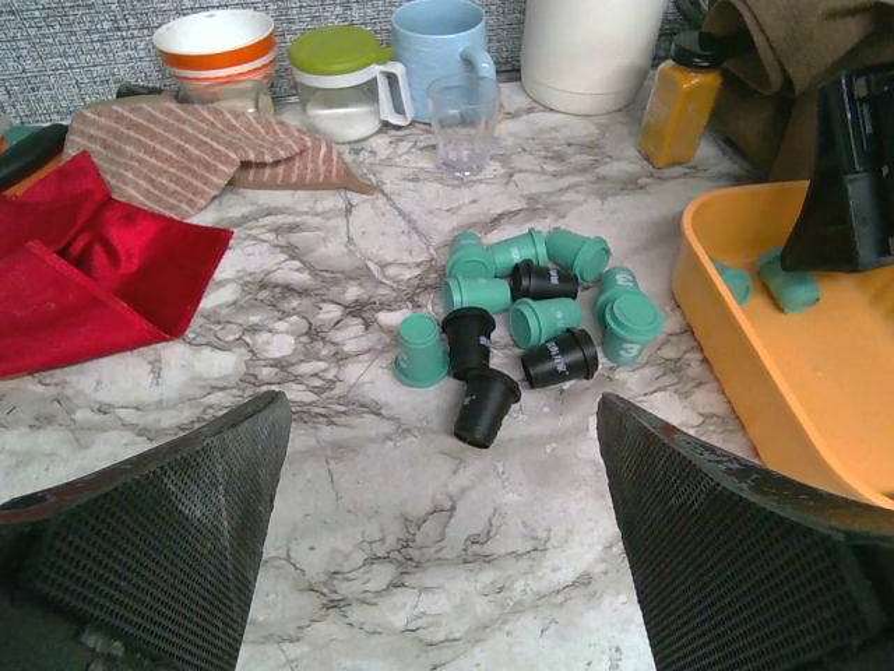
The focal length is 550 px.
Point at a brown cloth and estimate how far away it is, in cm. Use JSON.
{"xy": [165, 154], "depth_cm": 46.1}
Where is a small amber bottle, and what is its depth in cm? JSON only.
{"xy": [687, 80], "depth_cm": 44.6}
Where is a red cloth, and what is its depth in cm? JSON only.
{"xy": [66, 264], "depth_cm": 36.0}
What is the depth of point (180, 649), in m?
0.092
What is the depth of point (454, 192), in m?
0.489
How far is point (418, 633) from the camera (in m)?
0.270
